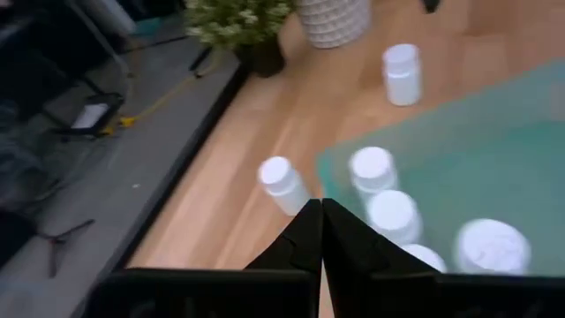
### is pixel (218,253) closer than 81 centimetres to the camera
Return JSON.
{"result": true}

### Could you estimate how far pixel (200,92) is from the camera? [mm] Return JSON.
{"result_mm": 2461}

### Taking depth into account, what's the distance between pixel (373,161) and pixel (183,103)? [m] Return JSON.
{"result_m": 2.441}

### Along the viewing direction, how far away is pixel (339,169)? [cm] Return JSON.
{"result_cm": 30.1}

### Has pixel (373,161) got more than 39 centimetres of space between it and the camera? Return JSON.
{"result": false}

